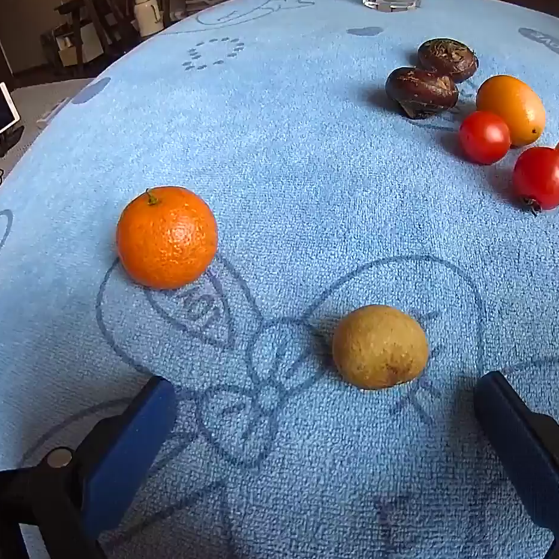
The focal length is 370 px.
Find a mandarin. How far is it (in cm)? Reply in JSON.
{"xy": [166, 238], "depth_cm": 11.4}
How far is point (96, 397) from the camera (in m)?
0.103
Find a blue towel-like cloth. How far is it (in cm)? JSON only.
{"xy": [306, 130], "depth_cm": 18.3}
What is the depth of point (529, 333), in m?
0.116
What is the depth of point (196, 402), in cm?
10.5
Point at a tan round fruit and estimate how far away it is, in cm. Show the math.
Pixel: (381, 340)
Edge pixels: (332, 358), (425, 334)
Size in the image = √((425 - 332)² + (358 - 334)²) = 96 px
Physical size ≈ 2.7 cm
Depth = focal length · physical size / size in the image = 370 · 2.7 / 96 = 10.4 cm
